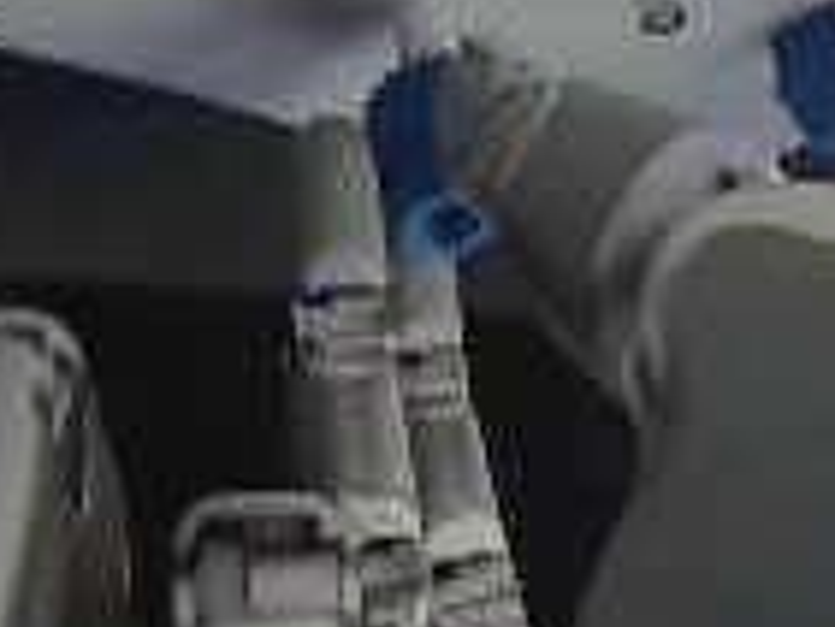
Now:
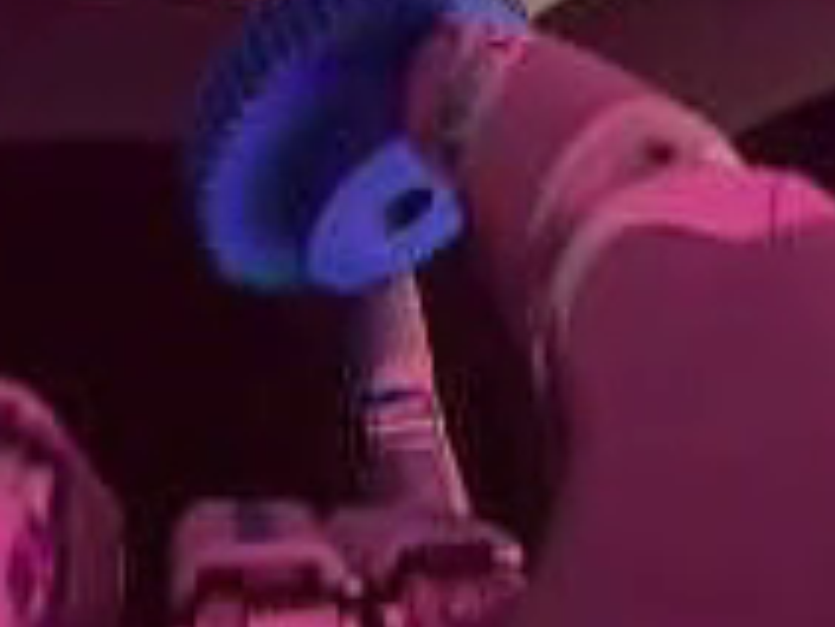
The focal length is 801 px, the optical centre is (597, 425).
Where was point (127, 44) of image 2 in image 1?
[247, 194]
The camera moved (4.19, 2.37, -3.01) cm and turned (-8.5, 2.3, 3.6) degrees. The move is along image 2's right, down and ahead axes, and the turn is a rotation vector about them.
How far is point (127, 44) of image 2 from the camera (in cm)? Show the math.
Match in image 1: (247, 194)
Lens distortion: too large to triangulate
Depth by eye: about 20.9 cm
